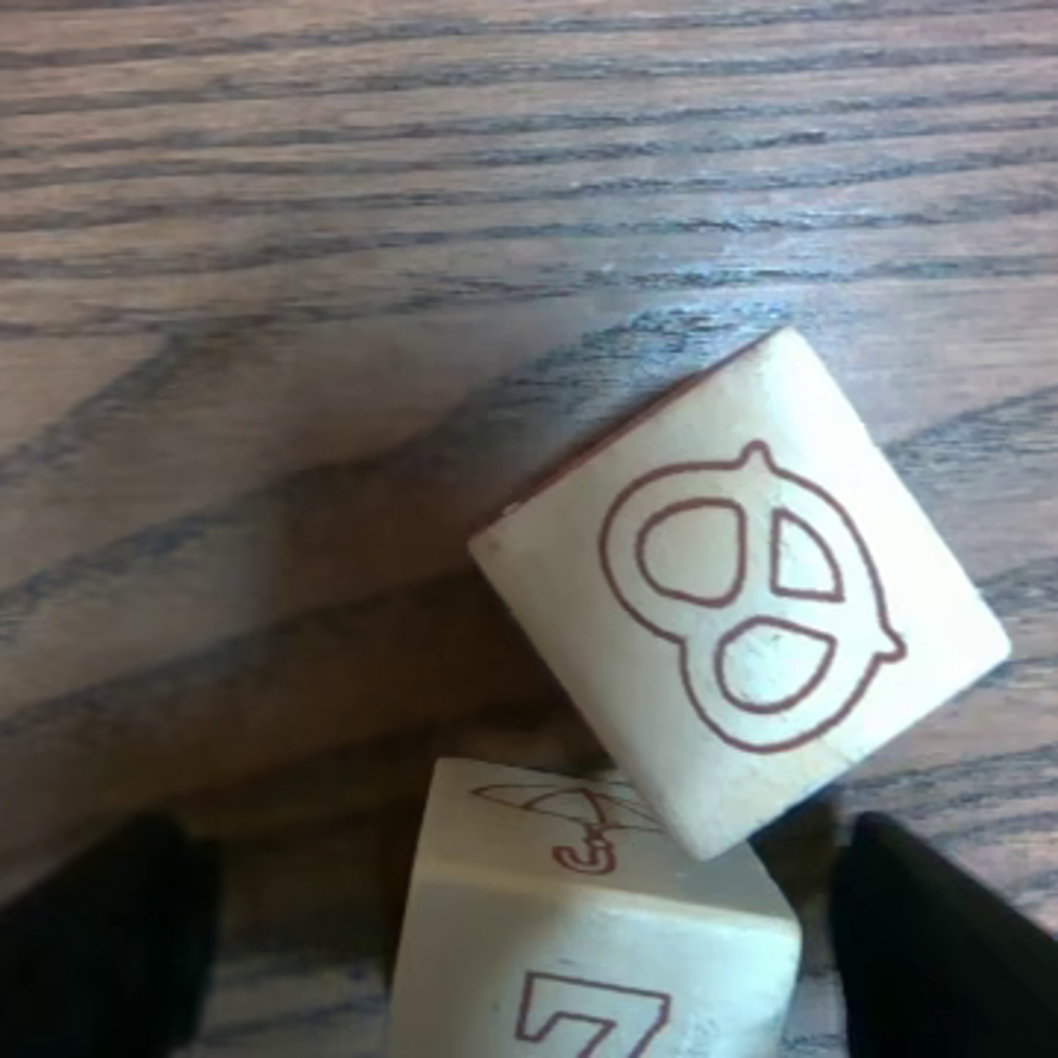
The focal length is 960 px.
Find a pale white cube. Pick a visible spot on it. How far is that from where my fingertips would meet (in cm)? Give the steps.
Where the fingertips would meet: at (480, 869), depth ≈ 9.5 cm
Pale white cube: at (595, 950), depth ≈ 7.2 cm
Forward = object depth - fingertip depth = 7.2 - 9.5 = -2.3 cm
Right of the fingertips ≈ 0.9 cm
Down from the fingertips ≈ -0.2 cm
Total distance = sqrt(forward^2 + right^2 + down^2) = sqrt((-2.3)^2 + 0.9^2 + (-0.2)^2) = 2.5 cm
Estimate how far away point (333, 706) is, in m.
0.10
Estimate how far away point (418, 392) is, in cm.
10.0
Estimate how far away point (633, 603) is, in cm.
7.1
